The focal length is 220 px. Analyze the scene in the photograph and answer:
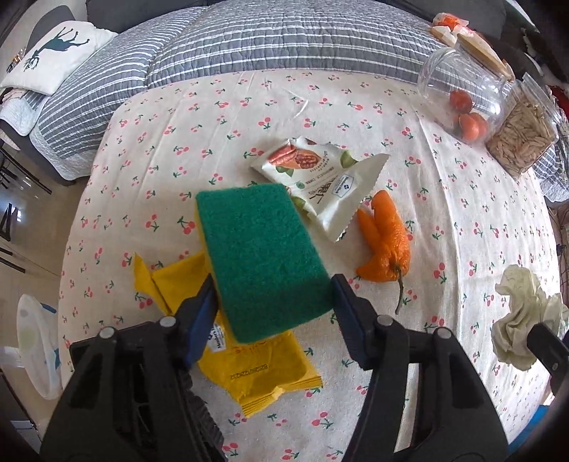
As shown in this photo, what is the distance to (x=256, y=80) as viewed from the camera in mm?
236

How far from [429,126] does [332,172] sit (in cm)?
15.8

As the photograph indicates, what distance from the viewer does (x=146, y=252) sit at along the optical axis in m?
0.164

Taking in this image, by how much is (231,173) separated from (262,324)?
0.135 m

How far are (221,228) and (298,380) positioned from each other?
0.103 m

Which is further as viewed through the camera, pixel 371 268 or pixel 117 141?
pixel 117 141

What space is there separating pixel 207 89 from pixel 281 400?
13.30 inches

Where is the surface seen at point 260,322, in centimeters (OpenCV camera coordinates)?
(-0.7, 4.6, 9.5)

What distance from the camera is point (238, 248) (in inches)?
4.36

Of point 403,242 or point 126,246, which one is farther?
point 126,246

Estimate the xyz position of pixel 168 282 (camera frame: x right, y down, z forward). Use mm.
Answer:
(-74, 41, 136)

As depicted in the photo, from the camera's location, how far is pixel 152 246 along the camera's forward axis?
0.166 m

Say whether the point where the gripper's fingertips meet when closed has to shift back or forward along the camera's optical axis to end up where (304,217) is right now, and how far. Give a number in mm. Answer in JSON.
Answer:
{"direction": "forward", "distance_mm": 37}

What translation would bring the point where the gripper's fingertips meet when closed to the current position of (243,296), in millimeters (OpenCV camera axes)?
(-15, -1, -32)

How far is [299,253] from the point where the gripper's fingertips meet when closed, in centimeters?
2.7

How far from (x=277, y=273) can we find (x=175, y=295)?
7.7 centimetres

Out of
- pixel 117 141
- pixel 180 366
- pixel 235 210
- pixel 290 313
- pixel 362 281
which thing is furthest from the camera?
pixel 117 141

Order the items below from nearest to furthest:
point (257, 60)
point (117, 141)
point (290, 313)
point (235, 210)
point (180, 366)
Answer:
point (180, 366) → point (290, 313) → point (235, 210) → point (117, 141) → point (257, 60)

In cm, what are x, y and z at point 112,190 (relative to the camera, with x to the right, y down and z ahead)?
(-18.4, -3.7, 19.7)

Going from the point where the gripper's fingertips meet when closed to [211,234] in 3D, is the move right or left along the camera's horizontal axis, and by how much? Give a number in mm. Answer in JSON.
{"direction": "left", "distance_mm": 33}

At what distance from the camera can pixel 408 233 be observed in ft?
0.516

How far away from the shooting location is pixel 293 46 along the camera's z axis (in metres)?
0.238

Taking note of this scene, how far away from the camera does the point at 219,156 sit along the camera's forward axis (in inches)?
7.73

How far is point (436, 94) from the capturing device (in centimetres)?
17.7

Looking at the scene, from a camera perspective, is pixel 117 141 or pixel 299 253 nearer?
pixel 299 253

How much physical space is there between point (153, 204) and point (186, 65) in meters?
0.250

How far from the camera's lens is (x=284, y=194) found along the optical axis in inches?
5.33
